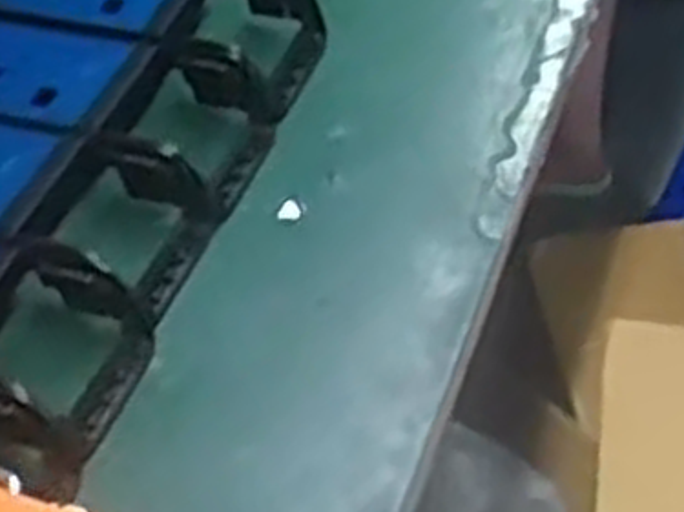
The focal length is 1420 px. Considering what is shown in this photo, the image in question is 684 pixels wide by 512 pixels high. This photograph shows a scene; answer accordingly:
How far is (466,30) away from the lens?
0.893 meters

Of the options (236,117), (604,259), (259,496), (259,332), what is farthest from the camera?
(604,259)

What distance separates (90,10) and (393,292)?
0.245m

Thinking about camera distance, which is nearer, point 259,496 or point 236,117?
point 259,496

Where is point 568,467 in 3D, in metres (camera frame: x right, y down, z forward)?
(0.184, 0.172, 1.148)

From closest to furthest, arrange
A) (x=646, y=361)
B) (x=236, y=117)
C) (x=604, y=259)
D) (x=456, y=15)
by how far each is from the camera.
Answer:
(x=236, y=117) < (x=456, y=15) < (x=646, y=361) < (x=604, y=259)

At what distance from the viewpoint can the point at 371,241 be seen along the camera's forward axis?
76.1 cm

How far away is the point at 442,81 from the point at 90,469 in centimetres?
33.3

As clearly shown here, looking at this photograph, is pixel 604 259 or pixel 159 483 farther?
pixel 604 259

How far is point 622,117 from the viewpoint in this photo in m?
1.818

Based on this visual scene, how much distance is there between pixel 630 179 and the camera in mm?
1889

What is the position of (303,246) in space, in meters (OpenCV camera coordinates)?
(-0.020, -0.005, 0.751)

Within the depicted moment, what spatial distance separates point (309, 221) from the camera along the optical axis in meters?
0.759

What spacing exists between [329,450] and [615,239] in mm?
811

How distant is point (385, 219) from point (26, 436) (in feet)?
0.771

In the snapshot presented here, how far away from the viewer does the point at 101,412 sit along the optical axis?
26.10 inches

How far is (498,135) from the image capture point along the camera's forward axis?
812mm

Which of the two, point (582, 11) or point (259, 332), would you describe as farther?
point (582, 11)

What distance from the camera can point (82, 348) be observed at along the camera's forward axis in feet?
2.225

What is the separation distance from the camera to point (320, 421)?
678mm

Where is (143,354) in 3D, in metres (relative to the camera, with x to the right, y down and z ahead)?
(-0.095, 0.047, 0.683)

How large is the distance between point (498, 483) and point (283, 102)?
380 millimetres

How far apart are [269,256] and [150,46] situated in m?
0.142
